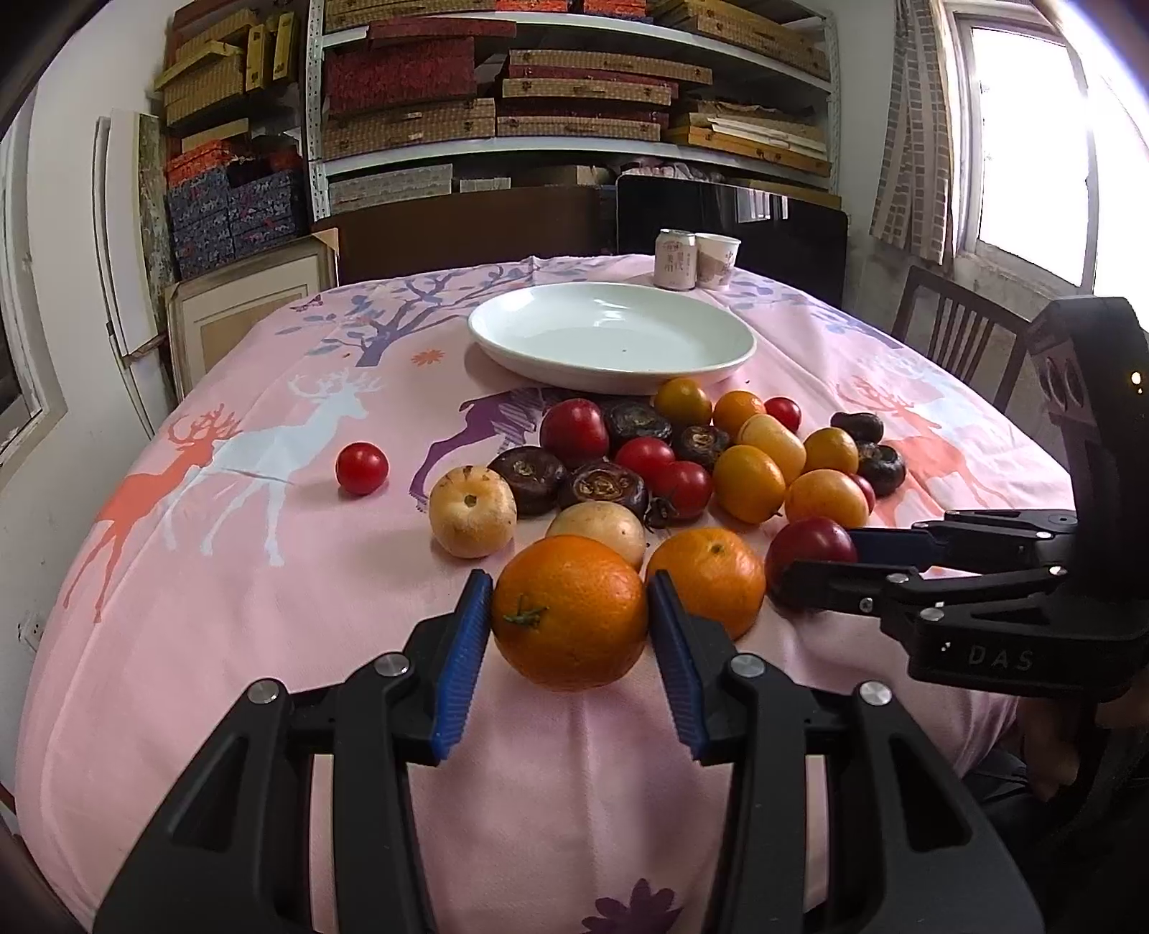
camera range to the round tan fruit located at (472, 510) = 18.5 centimetres
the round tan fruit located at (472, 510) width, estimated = 3.8 centimetres
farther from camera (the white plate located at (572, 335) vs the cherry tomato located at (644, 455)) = the white plate
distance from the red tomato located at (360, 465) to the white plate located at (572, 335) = 25.6 centimetres
